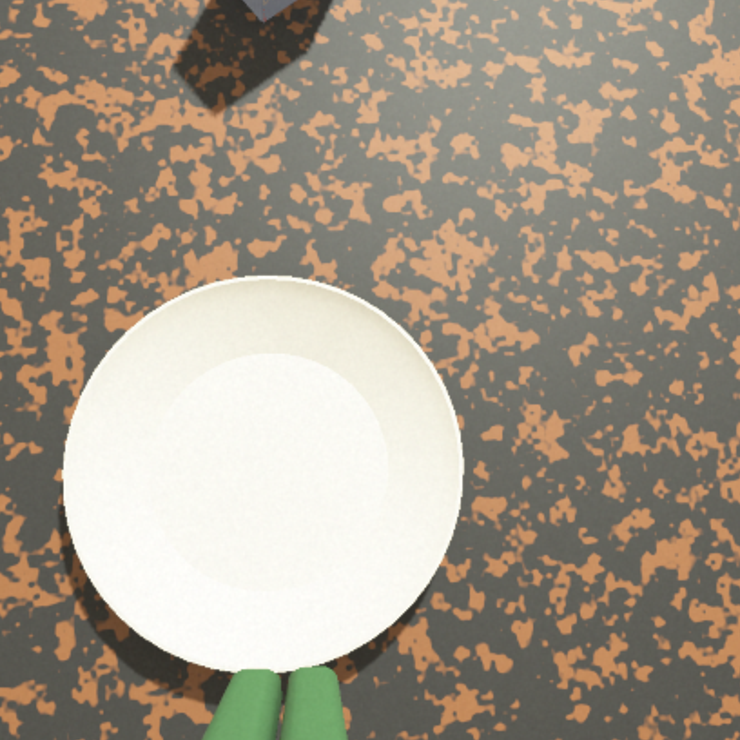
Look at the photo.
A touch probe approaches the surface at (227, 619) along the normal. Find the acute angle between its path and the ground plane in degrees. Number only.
61
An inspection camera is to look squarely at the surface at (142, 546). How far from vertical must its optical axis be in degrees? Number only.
28
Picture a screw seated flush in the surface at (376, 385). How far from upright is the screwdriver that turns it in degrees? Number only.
28
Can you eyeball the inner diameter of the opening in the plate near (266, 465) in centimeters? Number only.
14.5
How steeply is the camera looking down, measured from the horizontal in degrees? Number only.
78
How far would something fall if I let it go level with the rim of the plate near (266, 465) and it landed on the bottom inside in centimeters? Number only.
1.6
